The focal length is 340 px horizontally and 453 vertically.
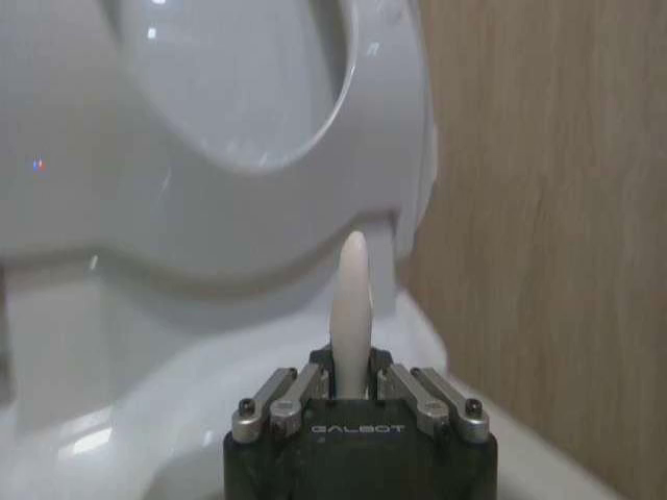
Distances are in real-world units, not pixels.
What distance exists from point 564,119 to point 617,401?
317 mm

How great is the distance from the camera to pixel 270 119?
33.1cm

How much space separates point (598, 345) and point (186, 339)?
0.553 m

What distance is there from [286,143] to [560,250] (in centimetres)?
45.2

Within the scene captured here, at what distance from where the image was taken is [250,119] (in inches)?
12.65

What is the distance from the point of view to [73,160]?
198mm

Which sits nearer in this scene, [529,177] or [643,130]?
[643,130]

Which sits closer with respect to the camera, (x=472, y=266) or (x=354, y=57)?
(x=354, y=57)

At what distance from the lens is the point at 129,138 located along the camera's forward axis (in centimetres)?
21.2

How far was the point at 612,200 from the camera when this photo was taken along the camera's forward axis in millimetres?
464

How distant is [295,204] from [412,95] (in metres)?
0.146

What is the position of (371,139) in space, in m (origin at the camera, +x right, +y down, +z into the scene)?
(0.034, -0.078, 0.307)

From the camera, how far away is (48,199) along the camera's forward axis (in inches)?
7.75

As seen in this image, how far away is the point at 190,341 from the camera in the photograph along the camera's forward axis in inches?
10.73

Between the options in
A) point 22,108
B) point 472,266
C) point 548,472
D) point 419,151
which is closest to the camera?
point 22,108

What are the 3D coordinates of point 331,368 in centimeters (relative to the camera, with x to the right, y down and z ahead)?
(-0.1, 4.4, 17.5)

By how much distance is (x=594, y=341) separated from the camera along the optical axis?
0.492m

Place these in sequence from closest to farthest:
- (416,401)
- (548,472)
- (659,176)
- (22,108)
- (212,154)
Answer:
(416,401)
(22,108)
(212,154)
(548,472)
(659,176)

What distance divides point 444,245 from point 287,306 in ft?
1.574

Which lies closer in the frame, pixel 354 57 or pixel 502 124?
pixel 354 57

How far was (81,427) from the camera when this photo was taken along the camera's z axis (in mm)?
213

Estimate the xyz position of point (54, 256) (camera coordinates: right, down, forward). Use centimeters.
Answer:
(-17.3, 0.1, 20.8)

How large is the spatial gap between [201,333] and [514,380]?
549 mm
